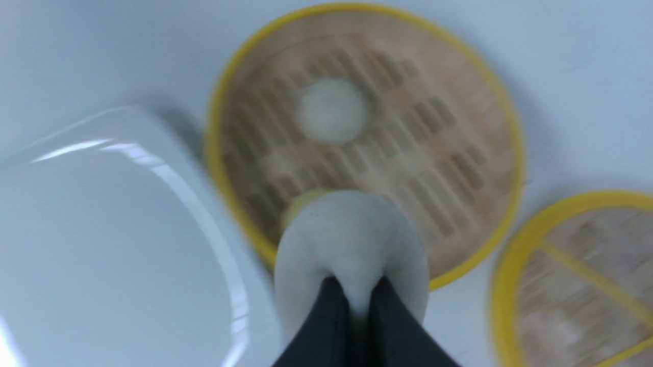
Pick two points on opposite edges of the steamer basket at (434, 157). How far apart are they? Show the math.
Actual size ≈ 23.0 cm
Edges: (208, 122), (522, 162)
Size in the image = √((522 - 208)² + (162 - 122)²) = 317 px
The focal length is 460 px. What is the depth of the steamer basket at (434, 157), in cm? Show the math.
Distance = focal length × actual size / size in the image = 460 × 23.0 / 317 = 33.4 cm
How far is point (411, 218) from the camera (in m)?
0.349
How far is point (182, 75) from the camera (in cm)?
39.6
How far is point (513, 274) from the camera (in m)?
0.352
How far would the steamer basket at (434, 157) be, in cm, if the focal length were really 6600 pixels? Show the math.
Distance = focal length × actual size / size in the image = 6600 × 23.0 / 317 = 478.9 cm
